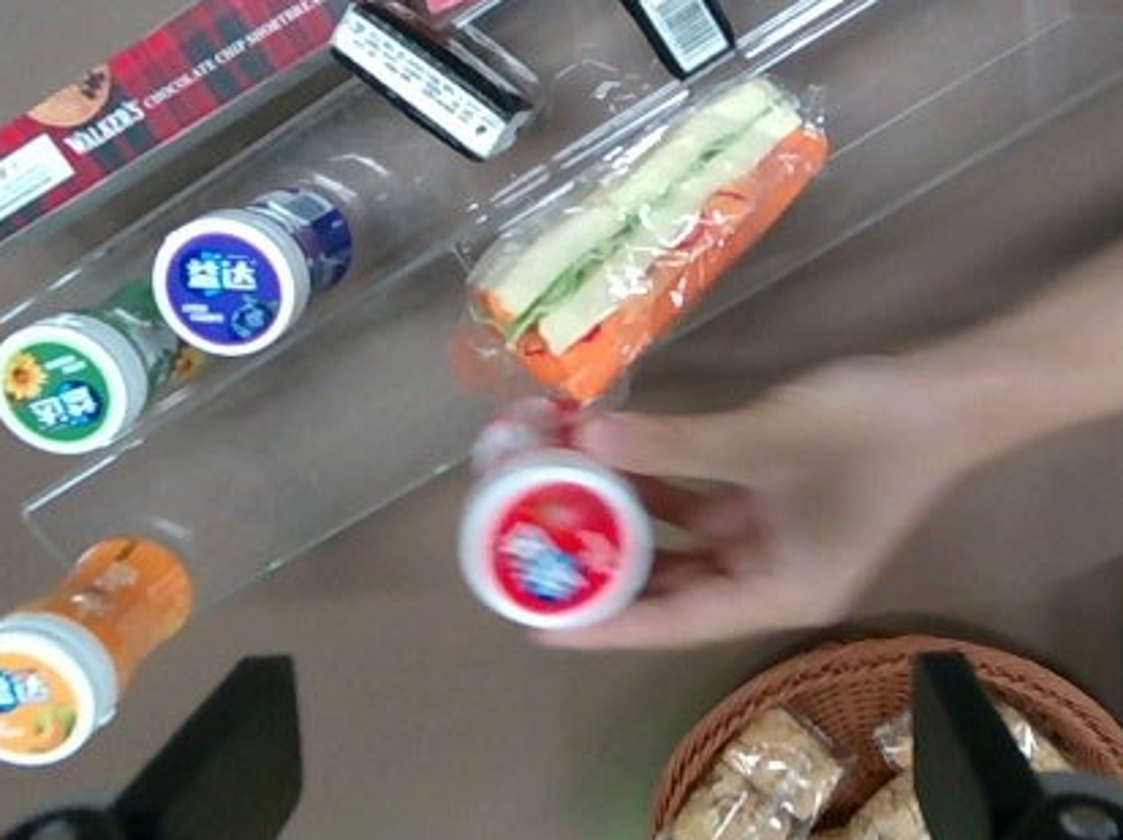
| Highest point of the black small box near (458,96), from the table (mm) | 145 |
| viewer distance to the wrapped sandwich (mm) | 320 |
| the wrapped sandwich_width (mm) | 52 |
